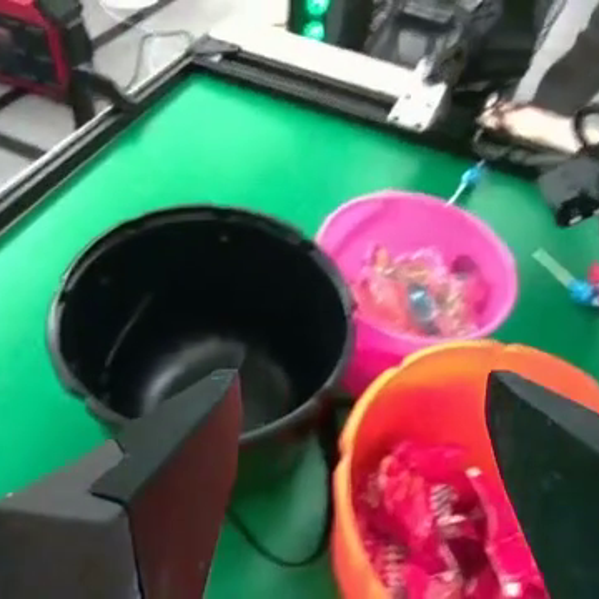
From the tips of the fingers, how far forward along the approach axis is the orange bucket at pixel x=420, y=405? (in inches) Answer in a sentence.
Ignoring sideways offset, the orange bucket at pixel x=420, y=405 is ahead of the fingertips along the tool axis by 8.0 inches.

Relative to my fingertips, how far to the side is the orange bucket at pixel x=420, y=405? (in inches) Answer in a sentence.
Seen from the wrist camera, the orange bucket at pixel x=420, y=405 is offset from the fingertips by 2.0 inches to the right.

